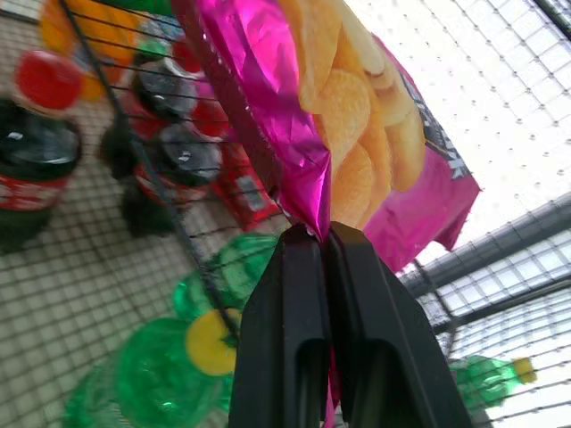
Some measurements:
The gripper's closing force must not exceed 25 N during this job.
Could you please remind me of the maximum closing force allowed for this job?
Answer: 25 N
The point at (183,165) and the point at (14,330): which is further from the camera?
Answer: the point at (183,165)
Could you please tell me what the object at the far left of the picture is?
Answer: It is a bottle of dark soft drink.
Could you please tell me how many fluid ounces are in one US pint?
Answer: There are 16 US fluid ounces in one US pint.
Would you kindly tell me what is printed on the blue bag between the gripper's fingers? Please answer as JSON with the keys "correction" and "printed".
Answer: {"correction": "The bag is magenta, not blue", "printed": "a picture of golden chips"}
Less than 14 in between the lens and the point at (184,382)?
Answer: yes
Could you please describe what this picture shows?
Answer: A black gripper is holding a shiny snack bag above a wire-mesh basket, with several plastic drink bottles around it.
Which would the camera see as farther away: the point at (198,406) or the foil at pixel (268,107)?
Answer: the point at (198,406)
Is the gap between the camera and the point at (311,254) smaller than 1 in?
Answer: no
